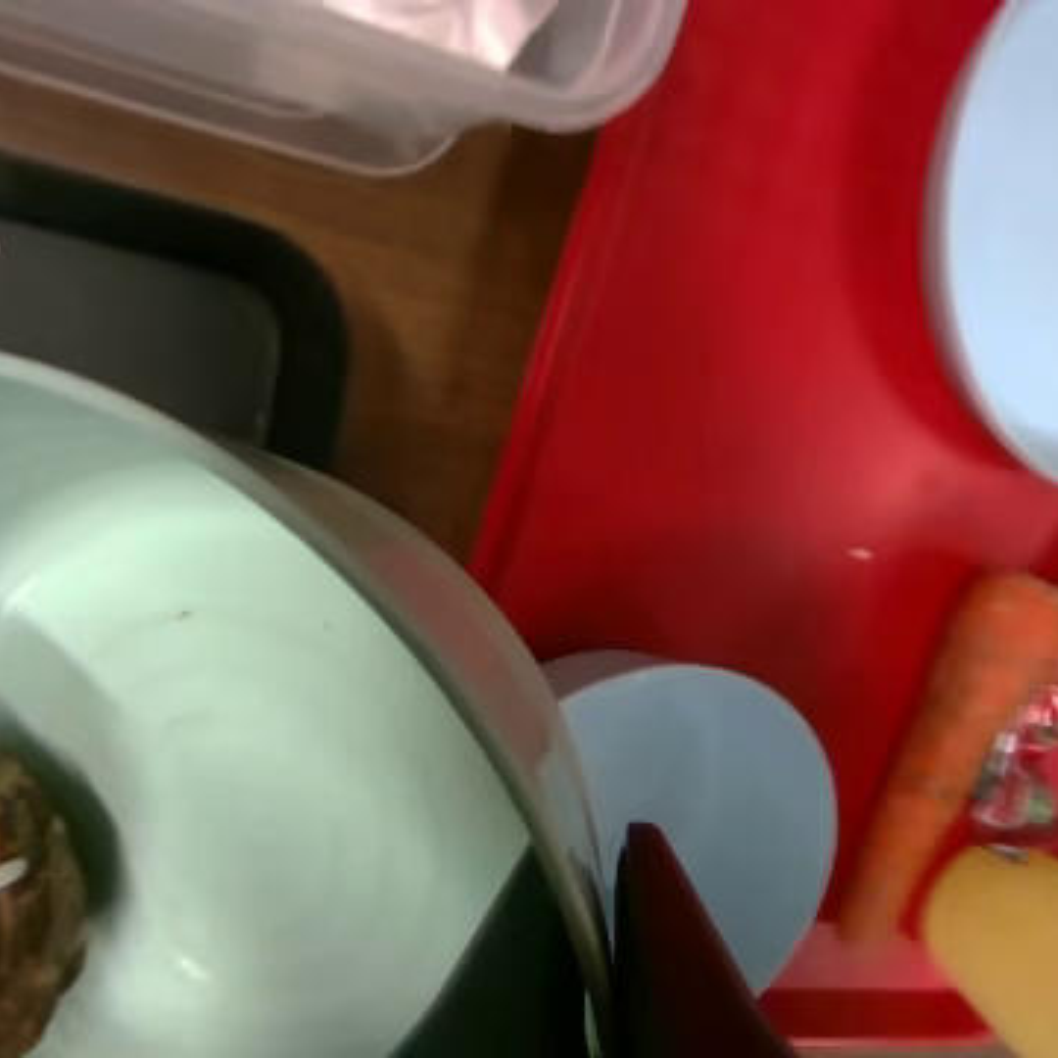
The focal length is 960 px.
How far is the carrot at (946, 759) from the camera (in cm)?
33.3
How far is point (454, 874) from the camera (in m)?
0.11
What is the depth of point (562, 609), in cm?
27.4
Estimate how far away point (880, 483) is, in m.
0.31
